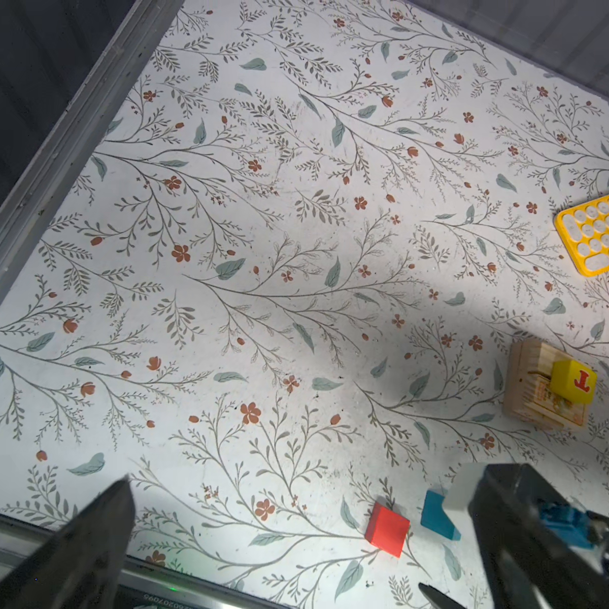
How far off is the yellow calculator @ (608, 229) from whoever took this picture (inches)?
17.4 in

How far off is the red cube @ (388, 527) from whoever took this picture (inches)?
12.0 in

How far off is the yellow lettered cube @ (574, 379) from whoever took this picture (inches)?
12.6 in

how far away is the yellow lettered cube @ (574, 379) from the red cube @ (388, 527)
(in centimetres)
21.6 cm

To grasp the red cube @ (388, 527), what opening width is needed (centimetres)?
3.4 cm

